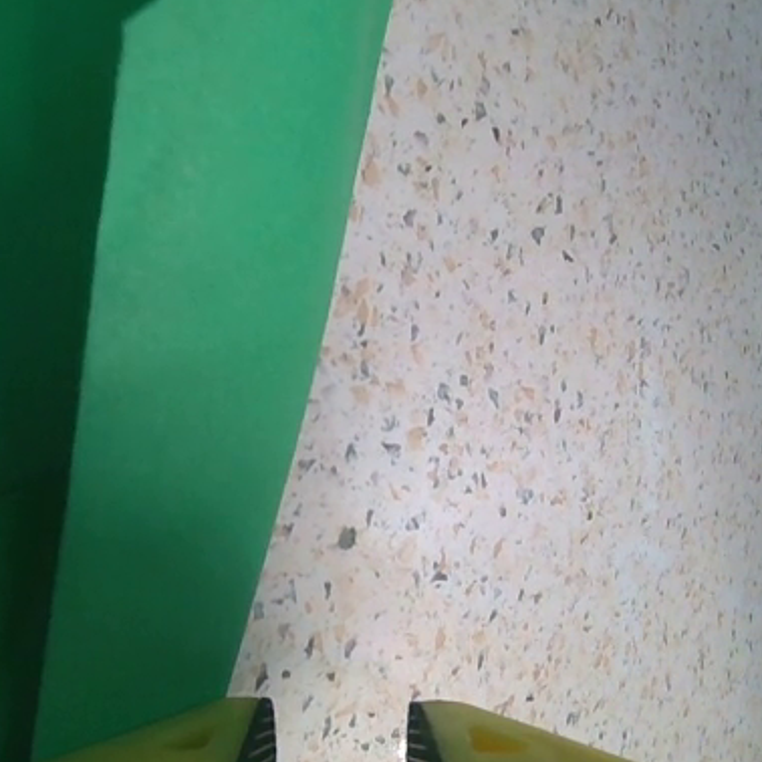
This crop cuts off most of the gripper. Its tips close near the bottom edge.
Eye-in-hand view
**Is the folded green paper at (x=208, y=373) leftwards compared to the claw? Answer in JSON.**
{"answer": true}

